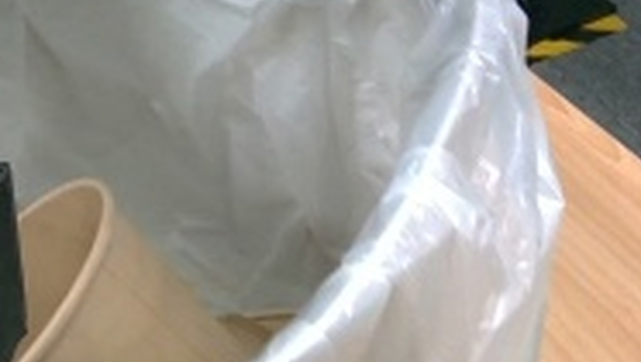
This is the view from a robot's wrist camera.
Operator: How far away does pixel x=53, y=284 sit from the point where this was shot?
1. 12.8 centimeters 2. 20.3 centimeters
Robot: 2.
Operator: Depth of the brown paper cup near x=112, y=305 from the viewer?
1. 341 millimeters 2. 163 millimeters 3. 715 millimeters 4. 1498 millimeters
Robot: 2.
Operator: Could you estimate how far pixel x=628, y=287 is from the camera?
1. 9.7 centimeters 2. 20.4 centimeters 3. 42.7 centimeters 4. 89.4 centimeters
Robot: 3.
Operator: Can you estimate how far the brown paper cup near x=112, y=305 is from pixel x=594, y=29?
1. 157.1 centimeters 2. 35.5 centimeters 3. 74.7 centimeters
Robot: 1.
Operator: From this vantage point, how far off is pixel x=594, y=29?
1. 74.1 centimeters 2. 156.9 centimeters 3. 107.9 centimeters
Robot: 2.
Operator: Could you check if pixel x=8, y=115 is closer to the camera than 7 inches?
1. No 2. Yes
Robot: 1.
